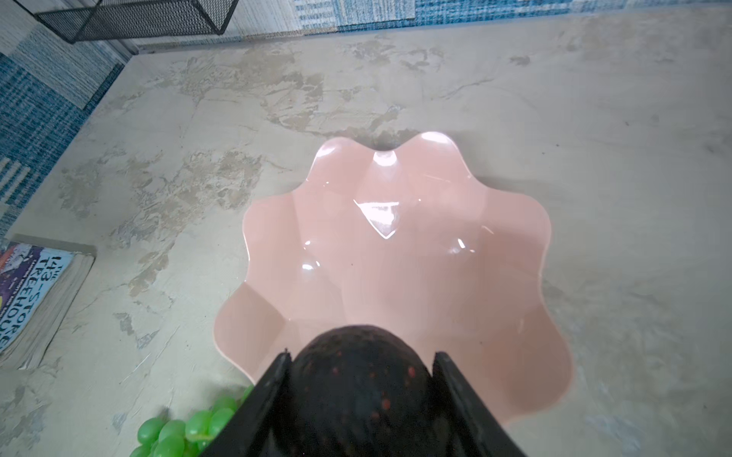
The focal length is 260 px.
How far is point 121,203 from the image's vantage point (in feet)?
1.24

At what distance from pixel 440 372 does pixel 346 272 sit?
0.18m

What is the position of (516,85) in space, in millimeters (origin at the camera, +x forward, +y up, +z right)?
(304, 155, 182)

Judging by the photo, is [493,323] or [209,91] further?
[209,91]

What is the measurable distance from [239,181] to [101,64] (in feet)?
1.73

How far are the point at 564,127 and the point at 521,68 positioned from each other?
3.69 inches

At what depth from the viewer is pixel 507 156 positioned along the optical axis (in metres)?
0.27

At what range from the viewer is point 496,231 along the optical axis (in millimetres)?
193

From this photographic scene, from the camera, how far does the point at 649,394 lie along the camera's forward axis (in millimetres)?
182

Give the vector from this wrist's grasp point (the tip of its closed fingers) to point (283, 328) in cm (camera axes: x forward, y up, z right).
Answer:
(13.4, -3.5, -6.9)

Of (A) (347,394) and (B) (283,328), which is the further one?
(B) (283,328)

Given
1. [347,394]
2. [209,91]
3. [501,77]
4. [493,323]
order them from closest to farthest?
[347,394], [493,323], [501,77], [209,91]

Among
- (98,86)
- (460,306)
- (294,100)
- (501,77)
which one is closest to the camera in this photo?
(460,306)

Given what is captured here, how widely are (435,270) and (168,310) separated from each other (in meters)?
0.30

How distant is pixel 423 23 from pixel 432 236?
13.93 inches

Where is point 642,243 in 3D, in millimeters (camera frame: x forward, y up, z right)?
(217, -14, 237)

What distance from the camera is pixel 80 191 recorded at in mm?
407

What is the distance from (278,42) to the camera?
1.456 ft

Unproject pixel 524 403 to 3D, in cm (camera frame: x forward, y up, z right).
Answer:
(14.7, -9.6, 9.3)

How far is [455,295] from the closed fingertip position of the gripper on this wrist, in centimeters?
14.9

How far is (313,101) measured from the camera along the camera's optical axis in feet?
1.21

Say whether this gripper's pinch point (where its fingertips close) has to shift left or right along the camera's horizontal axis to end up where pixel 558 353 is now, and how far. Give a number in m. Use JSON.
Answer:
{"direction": "right", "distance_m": 0.115}

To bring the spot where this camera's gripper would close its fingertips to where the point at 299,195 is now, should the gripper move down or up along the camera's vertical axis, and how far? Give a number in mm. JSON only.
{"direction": "up", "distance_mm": 78}

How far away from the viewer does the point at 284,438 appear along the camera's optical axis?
0.222 ft

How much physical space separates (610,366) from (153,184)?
546mm

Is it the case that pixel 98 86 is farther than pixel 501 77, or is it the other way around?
pixel 98 86

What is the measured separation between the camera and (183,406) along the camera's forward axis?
0.815ft
